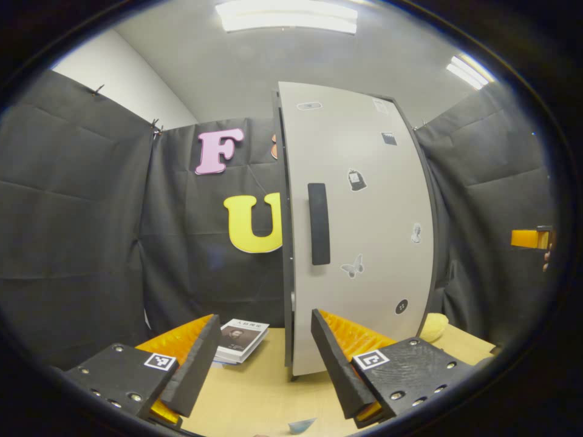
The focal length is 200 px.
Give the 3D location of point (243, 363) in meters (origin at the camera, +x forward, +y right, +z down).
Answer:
(0.511, -0.151, 0.612)

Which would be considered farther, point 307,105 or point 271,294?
point 271,294

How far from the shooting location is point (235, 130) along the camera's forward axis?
111.2cm

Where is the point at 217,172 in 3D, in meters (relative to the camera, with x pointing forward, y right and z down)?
(1.032, -0.423, -0.309)

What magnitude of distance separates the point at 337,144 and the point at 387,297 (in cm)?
45.8

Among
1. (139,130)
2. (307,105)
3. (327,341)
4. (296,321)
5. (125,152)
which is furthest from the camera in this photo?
(139,130)

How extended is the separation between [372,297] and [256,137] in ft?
3.758

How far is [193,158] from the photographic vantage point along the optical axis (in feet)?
3.429

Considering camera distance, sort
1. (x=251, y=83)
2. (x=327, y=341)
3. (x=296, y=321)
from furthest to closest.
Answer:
1. (x=251, y=83)
2. (x=296, y=321)
3. (x=327, y=341)

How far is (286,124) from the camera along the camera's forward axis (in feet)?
1.490

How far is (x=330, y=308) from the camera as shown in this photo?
0.395 m

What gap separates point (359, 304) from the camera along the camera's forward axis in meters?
0.403

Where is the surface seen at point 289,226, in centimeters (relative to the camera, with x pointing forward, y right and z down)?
(42.1, -0.3, 2.0)

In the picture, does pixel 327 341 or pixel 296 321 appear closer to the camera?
pixel 327 341

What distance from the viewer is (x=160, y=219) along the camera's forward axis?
892 mm

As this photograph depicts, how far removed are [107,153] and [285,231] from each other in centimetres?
106.4

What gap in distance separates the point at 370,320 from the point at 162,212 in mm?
1099

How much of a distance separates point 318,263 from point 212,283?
2.414ft

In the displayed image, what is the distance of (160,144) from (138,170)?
293mm

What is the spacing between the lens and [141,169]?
0.909 m

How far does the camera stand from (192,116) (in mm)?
2318

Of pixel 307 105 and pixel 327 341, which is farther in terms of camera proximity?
pixel 307 105

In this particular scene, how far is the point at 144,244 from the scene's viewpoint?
848mm
